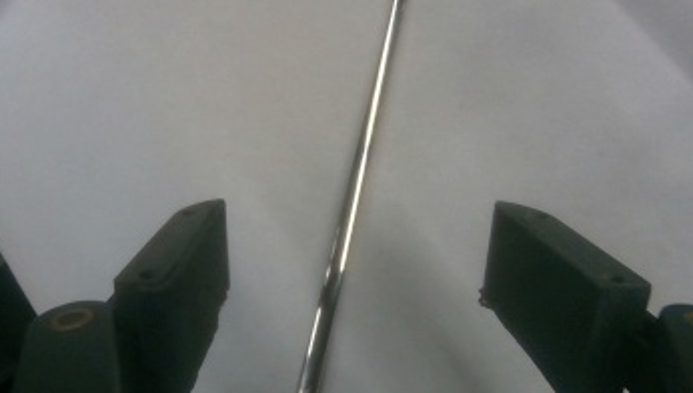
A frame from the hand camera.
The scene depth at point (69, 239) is 5 in.
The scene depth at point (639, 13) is 6 in.
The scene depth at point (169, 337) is 3 in.
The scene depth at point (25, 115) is 6 in.
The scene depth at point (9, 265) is 6 in.
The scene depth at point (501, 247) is 4 in.
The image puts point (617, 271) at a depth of 3 in.
